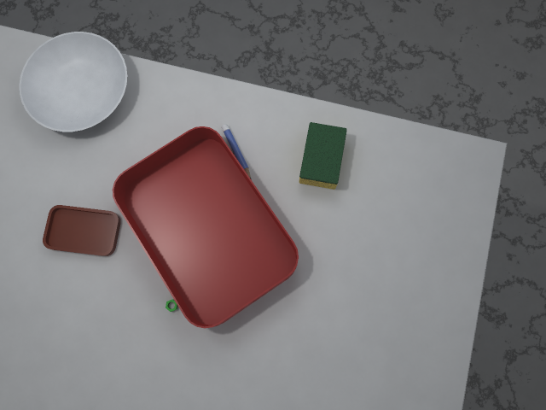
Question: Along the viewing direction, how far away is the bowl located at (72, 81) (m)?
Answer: 0.770 m.

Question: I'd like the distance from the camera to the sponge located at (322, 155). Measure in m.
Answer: 0.695 m.

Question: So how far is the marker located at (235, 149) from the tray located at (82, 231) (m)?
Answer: 0.272 m.

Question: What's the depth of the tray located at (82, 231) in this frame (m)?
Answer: 0.715 m.

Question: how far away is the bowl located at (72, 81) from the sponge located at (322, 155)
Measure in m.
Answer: 0.439 m.

